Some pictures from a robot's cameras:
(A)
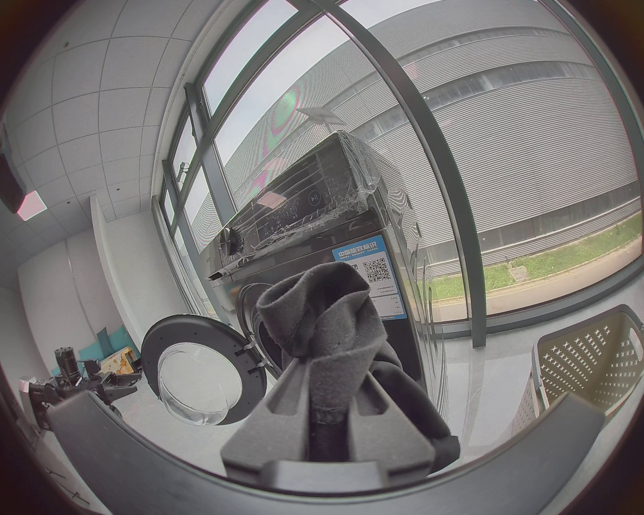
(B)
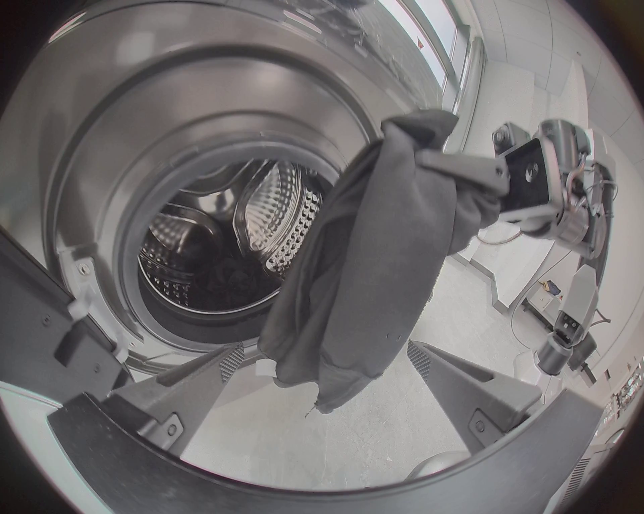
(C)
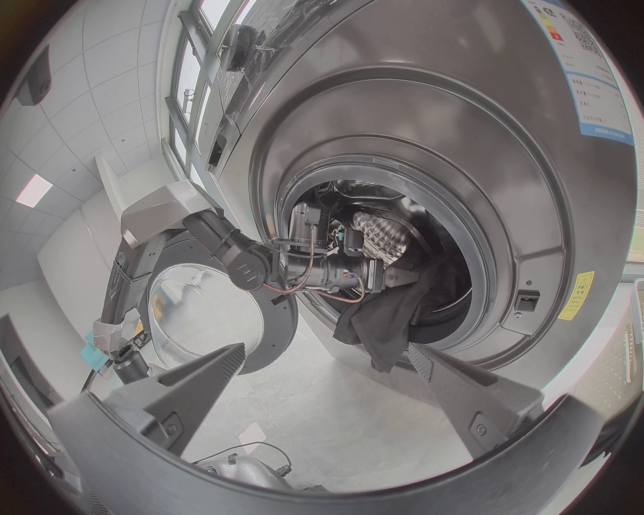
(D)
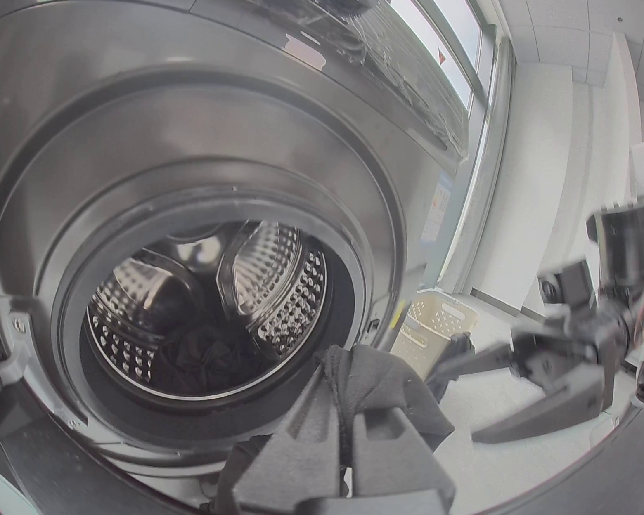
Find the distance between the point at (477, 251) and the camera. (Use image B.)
Approximately 169.7 cm.
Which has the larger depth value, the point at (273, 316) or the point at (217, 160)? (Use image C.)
The point at (273, 316).
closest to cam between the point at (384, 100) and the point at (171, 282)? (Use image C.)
The point at (384, 100).
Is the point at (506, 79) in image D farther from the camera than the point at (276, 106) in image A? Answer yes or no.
Yes.
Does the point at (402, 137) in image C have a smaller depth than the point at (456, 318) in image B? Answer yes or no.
Yes.
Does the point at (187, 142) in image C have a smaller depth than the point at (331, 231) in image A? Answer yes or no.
No.
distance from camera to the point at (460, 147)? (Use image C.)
Approximately 8.3 cm.
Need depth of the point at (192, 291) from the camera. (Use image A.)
Approximately 261.5 cm.
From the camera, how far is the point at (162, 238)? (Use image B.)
Approximately 34.0 cm.
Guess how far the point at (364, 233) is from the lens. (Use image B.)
Approximately 9.7 cm.
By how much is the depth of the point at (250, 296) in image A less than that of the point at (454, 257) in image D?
143.5 cm.
